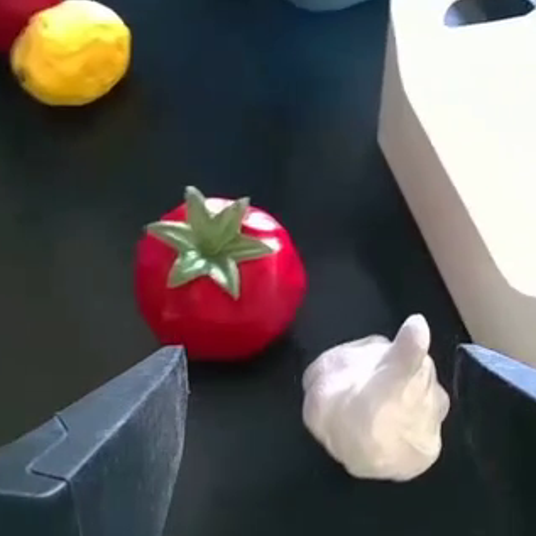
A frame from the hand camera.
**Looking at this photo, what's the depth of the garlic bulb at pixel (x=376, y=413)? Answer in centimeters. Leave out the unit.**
19.8

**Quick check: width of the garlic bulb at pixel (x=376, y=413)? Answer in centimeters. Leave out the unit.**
5.2

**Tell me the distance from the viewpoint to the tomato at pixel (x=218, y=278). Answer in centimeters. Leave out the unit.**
20.3

